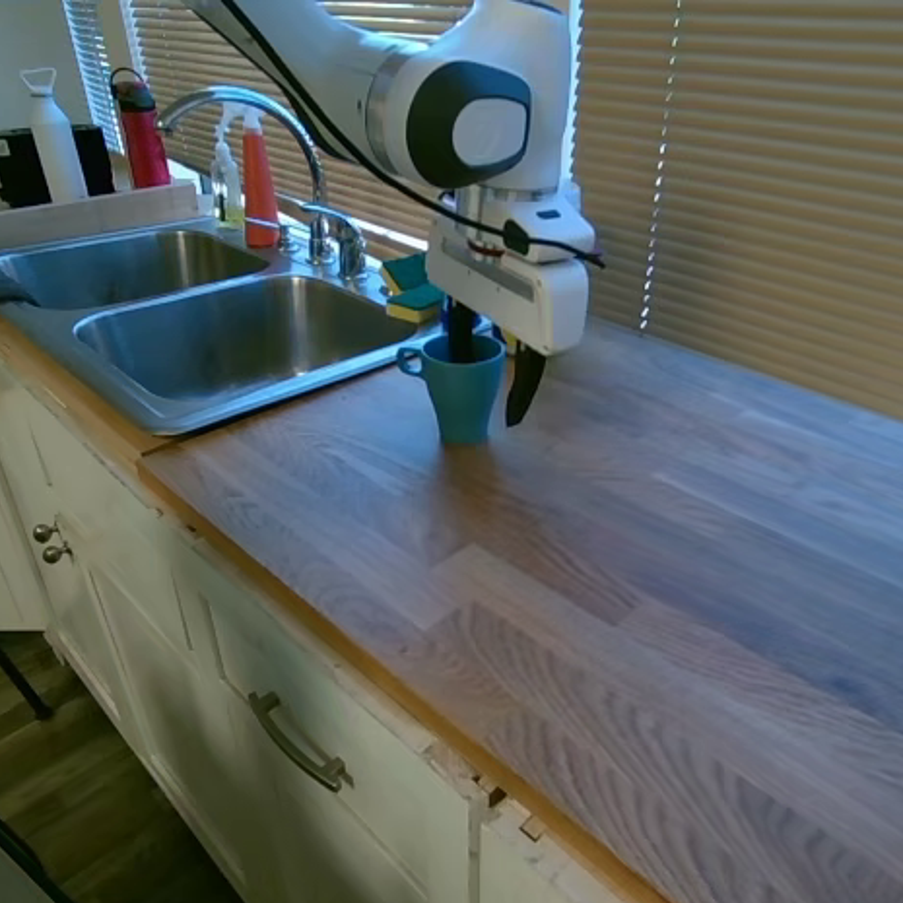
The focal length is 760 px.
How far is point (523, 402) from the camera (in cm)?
71.2
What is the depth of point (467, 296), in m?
0.709
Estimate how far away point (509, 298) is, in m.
0.655
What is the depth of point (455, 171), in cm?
53.8
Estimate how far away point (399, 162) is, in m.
0.541
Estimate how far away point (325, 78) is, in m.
0.562
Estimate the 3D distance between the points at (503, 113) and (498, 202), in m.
0.082
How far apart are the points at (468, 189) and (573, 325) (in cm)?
13.9
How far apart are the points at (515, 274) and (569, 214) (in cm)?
6.5
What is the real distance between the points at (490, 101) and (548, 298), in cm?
15.0
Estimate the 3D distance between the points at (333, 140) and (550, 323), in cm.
22.0
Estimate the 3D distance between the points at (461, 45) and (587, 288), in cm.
20.2
